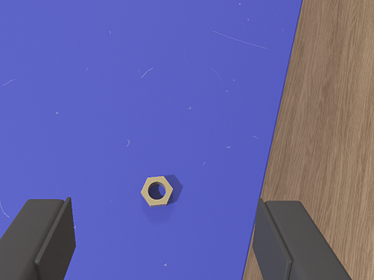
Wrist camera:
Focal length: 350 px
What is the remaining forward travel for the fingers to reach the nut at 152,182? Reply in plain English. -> In the gripper's forward direction, the gap from the tips to the nut at 152,182 measures 17.9 centimetres.
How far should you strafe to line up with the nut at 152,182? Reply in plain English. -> In the left-right direction, the nut at 152,182 is displaced from the claw by 1.3 centimetres left.
